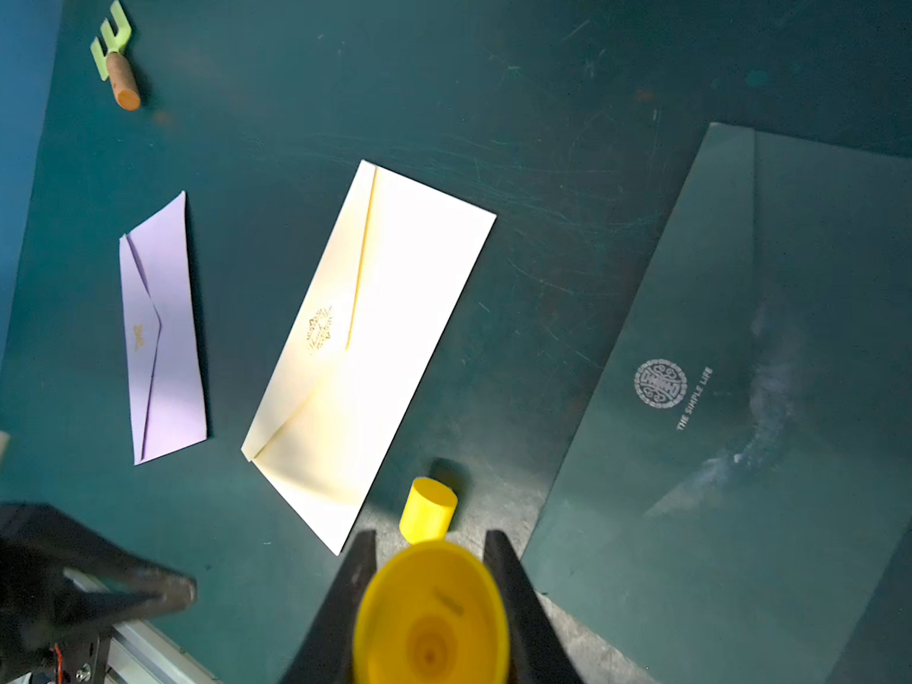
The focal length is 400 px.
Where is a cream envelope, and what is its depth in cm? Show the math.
Pixel: (407, 237)
Edges: (285, 498), (429, 187)
Apparent span = √((429 - 285)² + (498 - 187)²) = 343 px
Real span ≈ 22.3 cm
Depth = focal length × real span / apparent span = 400 × 22.3 / 343 = 26.0 cm
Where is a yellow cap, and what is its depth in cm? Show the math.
Pixel: (431, 505)
Edges: (405, 505), (450, 520)
Apparent span = √((450 - 405)² + (520 - 505)²) = 47 px
Real span ≈ 2.5 cm
Depth = focal length × real span / apparent span = 400 × 2.5 / 47 = 21.3 cm
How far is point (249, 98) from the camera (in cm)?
35.0
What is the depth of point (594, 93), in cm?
21.2
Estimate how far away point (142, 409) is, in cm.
37.9
